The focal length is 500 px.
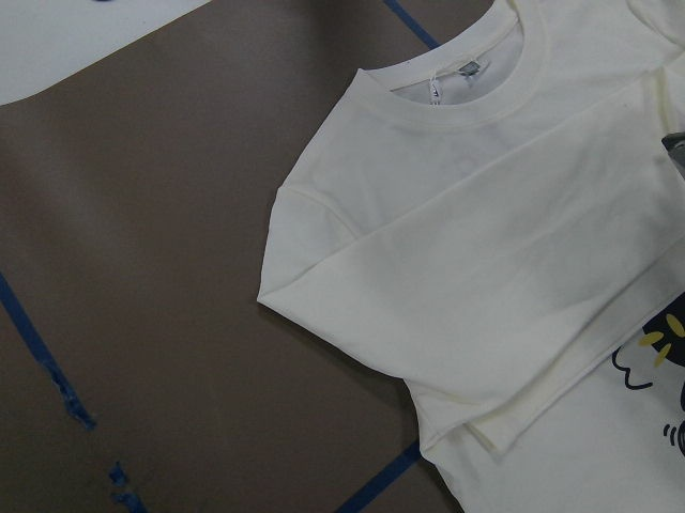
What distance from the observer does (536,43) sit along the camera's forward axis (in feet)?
1.48

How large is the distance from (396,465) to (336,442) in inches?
1.66

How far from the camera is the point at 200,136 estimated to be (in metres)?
0.40

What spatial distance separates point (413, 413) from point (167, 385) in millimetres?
169

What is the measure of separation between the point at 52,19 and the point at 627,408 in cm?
68.1

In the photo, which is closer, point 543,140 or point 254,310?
point 254,310

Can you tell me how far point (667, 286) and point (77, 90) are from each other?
1.617 feet

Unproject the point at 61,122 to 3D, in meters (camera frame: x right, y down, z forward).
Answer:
(-0.226, -0.110, 0.398)

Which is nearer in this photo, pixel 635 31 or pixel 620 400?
pixel 620 400

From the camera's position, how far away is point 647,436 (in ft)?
1.12

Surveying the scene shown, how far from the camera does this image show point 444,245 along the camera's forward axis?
1.246 ft

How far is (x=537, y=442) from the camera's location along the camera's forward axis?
0.34 m

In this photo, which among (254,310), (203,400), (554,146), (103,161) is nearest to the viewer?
(203,400)

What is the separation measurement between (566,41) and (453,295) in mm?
273

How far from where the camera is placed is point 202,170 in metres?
0.39

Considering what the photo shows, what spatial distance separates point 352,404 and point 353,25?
0.33 meters

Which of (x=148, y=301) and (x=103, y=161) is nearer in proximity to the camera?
(x=148, y=301)

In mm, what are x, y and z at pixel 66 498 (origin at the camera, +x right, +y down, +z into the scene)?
(-174, 151, 312)

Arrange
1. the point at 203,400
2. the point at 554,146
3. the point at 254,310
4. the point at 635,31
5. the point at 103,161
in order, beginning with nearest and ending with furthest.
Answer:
the point at 203,400 → the point at 254,310 → the point at 103,161 → the point at 554,146 → the point at 635,31

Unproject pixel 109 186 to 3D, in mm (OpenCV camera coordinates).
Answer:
(-179, -56, 383)

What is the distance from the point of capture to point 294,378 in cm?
34.3

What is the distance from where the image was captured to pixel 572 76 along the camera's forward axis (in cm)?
44.2

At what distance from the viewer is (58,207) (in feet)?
1.23
